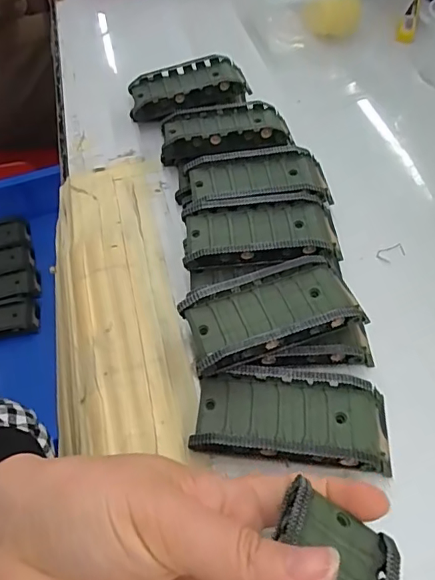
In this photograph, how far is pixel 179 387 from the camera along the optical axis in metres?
0.280

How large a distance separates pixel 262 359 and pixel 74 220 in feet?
0.569

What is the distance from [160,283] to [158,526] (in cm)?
17.7

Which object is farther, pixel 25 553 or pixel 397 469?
pixel 397 469

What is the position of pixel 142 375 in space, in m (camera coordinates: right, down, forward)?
(-0.042, 0.048, 0.281)

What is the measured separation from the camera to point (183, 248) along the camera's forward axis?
33.2cm

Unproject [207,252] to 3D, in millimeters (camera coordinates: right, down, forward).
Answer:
(-6, -23, 302)

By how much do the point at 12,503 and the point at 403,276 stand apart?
0.846 feet

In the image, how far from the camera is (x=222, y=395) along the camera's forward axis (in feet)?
0.883

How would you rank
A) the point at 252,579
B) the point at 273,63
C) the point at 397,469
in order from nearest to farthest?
the point at 252,579 < the point at 397,469 < the point at 273,63

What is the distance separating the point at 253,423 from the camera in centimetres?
25.9

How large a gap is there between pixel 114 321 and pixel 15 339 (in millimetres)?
331

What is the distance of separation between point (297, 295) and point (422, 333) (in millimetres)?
84

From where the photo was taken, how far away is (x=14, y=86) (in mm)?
745

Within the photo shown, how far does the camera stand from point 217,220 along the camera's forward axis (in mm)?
323

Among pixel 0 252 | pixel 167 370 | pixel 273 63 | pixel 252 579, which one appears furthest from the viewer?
pixel 0 252

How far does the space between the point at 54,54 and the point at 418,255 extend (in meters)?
0.410

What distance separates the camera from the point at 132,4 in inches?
21.56

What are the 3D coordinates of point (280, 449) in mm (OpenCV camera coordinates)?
(29, 75, 245)

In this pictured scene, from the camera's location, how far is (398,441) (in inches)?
10.48

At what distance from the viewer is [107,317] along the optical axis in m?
0.298

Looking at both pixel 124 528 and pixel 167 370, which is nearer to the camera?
pixel 124 528

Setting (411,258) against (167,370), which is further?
(411,258)
